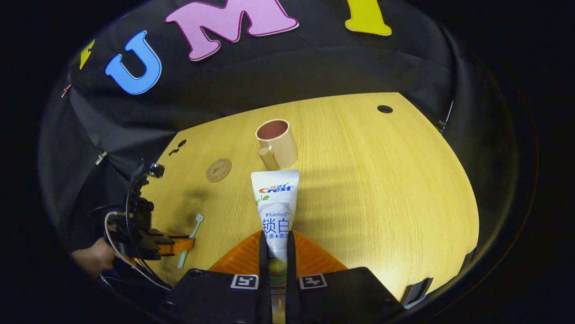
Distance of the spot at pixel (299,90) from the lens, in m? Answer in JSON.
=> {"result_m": 0.529}
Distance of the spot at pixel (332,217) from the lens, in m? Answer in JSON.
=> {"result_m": 0.268}
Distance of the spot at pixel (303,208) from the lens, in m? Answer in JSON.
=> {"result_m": 0.296}
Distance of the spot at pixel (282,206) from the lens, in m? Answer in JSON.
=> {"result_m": 0.136}
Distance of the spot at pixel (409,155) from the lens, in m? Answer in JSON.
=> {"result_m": 0.301}
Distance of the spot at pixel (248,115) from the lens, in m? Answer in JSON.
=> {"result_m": 0.619}
